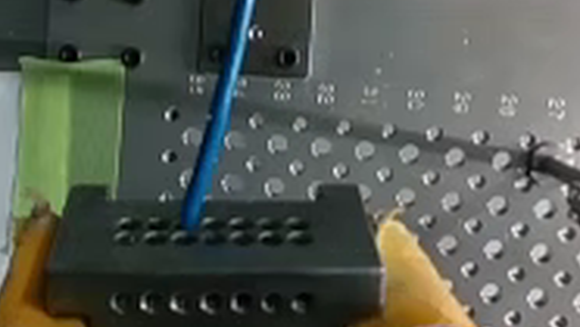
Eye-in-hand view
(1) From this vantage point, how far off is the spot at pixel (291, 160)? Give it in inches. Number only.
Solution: 17.1
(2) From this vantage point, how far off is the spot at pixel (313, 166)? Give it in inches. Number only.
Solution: 17.1
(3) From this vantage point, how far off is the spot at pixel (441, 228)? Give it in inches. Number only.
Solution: 17.2
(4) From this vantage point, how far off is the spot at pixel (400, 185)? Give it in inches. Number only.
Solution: 17.1
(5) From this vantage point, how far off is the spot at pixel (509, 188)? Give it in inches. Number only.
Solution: 17.1
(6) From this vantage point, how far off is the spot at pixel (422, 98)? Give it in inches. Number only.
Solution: 16.9
